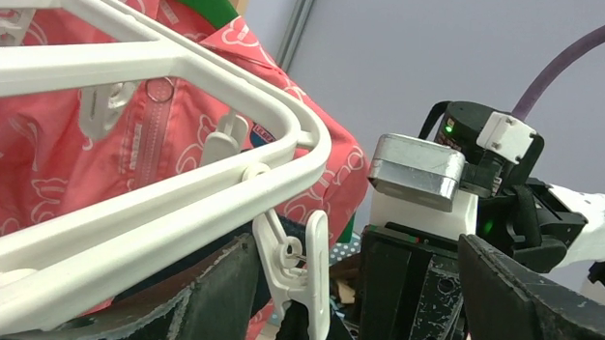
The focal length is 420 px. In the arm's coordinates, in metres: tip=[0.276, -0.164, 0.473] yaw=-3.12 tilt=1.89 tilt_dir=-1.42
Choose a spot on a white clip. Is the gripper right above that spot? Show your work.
White clip: at (300, 285)
Spot straight below the gripper: (356, 243)
Gap right in the image ≈ -0.009 m
Gap up in the image ≈ 0.020 m (measured in the arm's xy plane; from this camera angle, the point appears below the landing spot)
Image right, in the arm's axes = (cos(yaw), sin(yaw)) = (cos(-3.12), sin(-3.12)) = (-1.000, -0.022)
Image up, in the arm's axes = (-sin(yaw), cos(yaw)) = (0.022, -1.000)
Move = gap right · image right + gap up · image up = -0.009 · (-1.000, -0.022) + 0.020 · (0.022, -1.000) = (0.009, -0.020) m
Target = tip + move = (0.276, -0.164) + (0.009, -0.020) = (0.285, -0.184) m
Distance to move = √(0.009² + (-0.020)²) = 0.022 m
Lined up (within 0.02 m)? 0.022 ≥ 0.02, so no
